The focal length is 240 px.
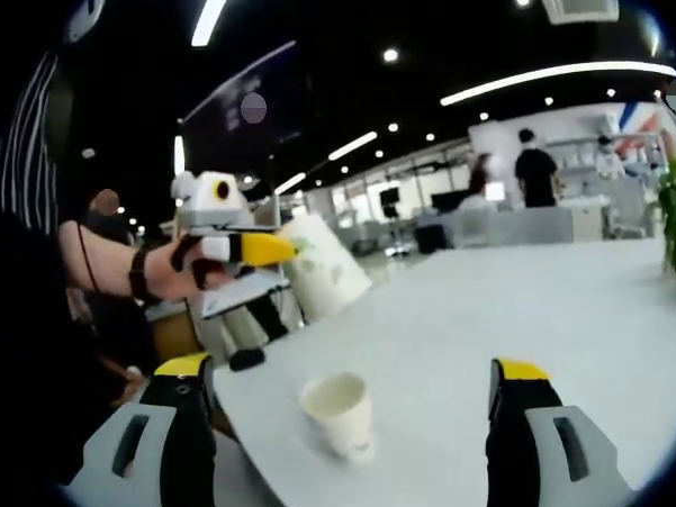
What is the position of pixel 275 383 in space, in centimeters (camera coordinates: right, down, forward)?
(-13.1, 26.3, 42.1)

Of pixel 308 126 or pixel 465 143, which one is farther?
pixel 465 143

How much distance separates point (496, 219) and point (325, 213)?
4.808m

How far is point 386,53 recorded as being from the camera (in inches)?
68.83

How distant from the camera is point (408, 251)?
16.669 feet

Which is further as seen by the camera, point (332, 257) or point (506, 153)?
point (506, 153)

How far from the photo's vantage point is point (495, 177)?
9.128 ft

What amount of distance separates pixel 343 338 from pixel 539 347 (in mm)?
440

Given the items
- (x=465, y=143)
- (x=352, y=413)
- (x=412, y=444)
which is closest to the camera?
(x=352, y=413)

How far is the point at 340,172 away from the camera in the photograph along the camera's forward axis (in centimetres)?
545.9

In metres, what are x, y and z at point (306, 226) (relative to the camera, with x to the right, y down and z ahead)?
(-0.028, -0.024, 0.208)

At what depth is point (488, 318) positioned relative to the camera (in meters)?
0.443

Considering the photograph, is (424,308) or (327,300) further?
(424,308)

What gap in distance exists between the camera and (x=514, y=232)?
92.7cm

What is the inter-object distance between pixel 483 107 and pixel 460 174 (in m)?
1.822

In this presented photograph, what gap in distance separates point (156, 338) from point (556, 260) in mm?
2202

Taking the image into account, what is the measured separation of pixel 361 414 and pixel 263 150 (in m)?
0.671

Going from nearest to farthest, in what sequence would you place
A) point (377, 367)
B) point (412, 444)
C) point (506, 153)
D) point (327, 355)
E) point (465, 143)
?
point (412, 444) → point (377, 367) → point (327, 355) → point (506, 153) → point (465, 143)

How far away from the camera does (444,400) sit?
0.889 ft

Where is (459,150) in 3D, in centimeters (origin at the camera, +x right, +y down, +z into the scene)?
(285.0, -247.8, 475.9)

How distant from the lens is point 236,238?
0.670ft

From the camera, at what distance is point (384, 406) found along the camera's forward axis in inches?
11.84

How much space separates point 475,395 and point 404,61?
3427 mm
